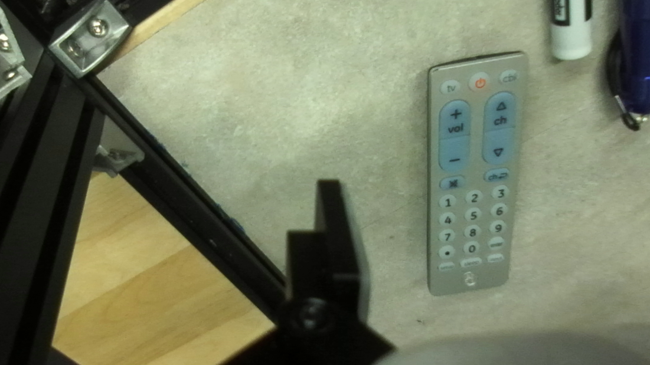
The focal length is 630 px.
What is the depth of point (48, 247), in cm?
21.1
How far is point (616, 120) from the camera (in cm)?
35.3
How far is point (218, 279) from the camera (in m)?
0.396
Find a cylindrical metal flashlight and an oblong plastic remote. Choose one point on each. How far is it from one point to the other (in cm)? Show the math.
Cylindrical metal flashlight: at (649, 41), depth: about 30.0 cm
Oblong plastic remote: at (474, 174), depth: about 33.5 cm
Gap in the image plane: about 9.5 cm
Depth gap = 33.5 - 30.0 = 3.5 cm
Distance = sqrt(gap in the image plane^2 + depth gap^2) = sqrt(9.5^2 + 3.5^2) = 10.1 cm
